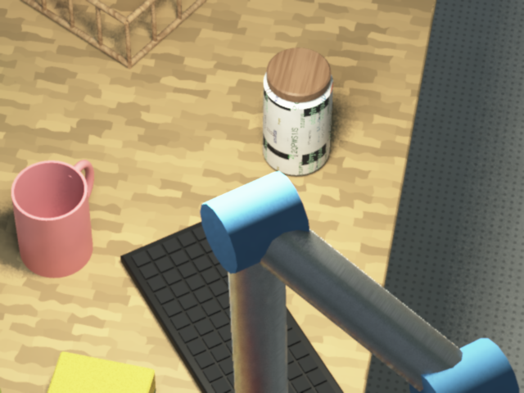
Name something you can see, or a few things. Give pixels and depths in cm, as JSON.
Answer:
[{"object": "mug", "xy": [54, 198], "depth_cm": 223.7}]

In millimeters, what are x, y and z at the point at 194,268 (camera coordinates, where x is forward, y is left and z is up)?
(2215, 75, -79)

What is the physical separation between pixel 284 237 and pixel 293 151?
2.145ft

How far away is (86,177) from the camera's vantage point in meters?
2.241

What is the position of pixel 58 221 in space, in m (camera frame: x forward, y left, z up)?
(2.143, 0.218, -0.027)

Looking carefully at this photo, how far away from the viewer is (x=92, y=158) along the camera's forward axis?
2.327 m

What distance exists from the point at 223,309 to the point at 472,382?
595 mm

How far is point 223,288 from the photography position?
2.195 meters

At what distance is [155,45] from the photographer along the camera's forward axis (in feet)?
7.967

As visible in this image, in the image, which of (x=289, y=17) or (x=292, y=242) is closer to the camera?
(x=292, y=242)

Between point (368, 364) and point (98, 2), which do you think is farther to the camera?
point (98, 2)

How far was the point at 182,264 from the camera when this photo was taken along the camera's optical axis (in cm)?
221.8

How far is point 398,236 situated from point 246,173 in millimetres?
762

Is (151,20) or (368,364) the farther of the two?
(151,20)

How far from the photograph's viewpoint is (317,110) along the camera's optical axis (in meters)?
2.226

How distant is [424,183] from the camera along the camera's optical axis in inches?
122.09

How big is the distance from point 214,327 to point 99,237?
18.7cm

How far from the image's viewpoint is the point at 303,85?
2.208 metres
